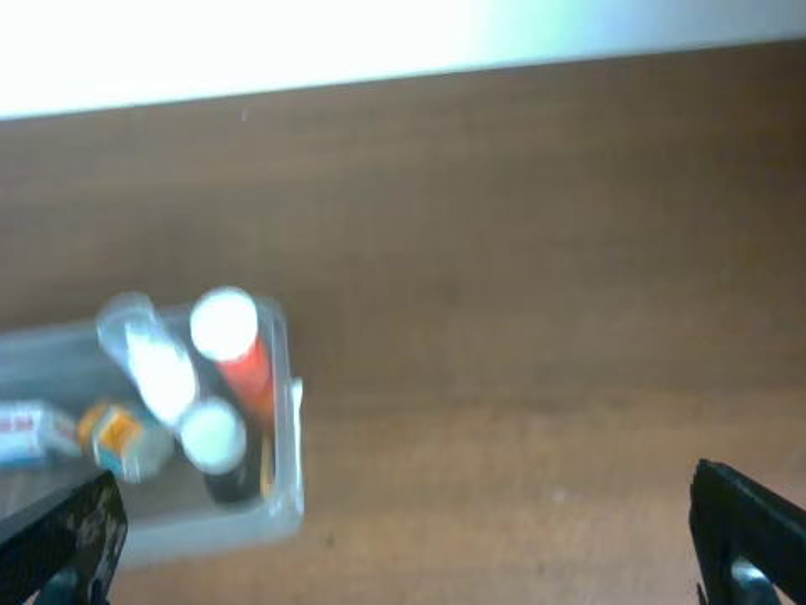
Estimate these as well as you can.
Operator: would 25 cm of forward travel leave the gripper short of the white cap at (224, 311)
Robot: no
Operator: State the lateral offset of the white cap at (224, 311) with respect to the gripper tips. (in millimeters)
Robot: 86 mm to the left.
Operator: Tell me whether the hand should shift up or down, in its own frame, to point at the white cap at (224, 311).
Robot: Move down.
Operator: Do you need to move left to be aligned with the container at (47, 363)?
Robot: yes
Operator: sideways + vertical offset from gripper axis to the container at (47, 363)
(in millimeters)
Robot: It's 219 mm to the left and 111 mm down.
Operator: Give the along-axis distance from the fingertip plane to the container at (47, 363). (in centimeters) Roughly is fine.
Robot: Close to 23 cm.
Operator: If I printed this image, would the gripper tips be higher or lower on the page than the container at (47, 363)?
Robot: The gripper tips are lower in the image.
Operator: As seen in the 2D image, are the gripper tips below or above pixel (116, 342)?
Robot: The gripper tips appear below pixel (116, 342) in the 2D image.
